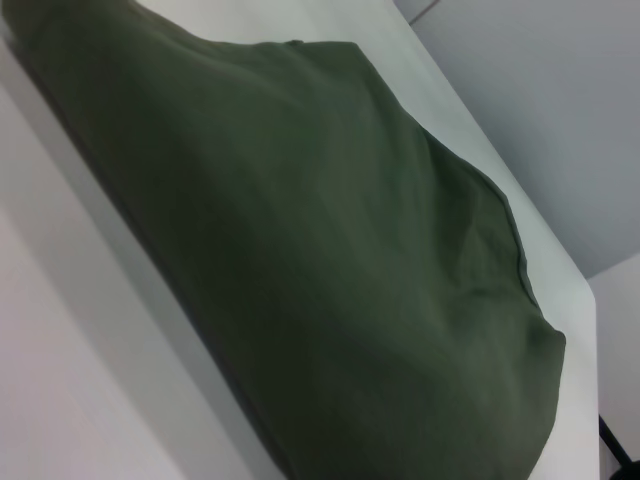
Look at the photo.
Input: Quick one: depth of the table at (69, 350)?
Output: Approximately 15.8 centimetres.
Input: Work out how far point (220, 425) is from the camera's viewpoint.
Output: That's 18.1 centimetres.
Input: Give the depth of point (177, 398) relative to the camera.
Output: Roughly 17.5 centimetres from the viewpoint.
Input: Check which of point (567, 217) and point (77, 17) is farther from the camera.
Output: Point (567, 217), it's more distant.
Input: Is point (35, 114) at less than 27 centimetres from the camera? Return a boolean.
Output: true
Input: Point (491, 281) vs point (396, 229): is the first one nearer the camera? Return a boolean.
Output: false
Input: Find the distance between the table at (69, 350) and point (35, 114).
Output: That's roughly 8.0 centimetres.
